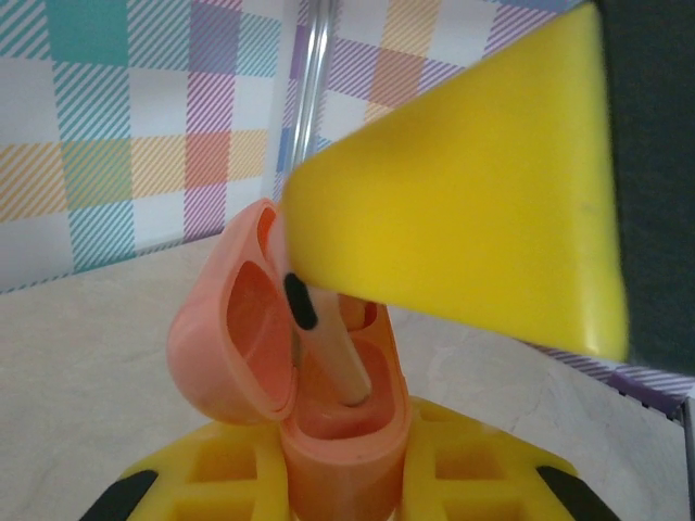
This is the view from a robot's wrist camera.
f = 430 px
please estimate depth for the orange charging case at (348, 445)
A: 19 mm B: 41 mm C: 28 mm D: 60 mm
D
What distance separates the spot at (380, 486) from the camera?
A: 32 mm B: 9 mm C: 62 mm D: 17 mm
C
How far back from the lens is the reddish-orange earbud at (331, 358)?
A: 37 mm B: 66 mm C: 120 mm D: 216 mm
B
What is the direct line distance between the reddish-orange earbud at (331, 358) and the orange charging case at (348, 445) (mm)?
13 mm
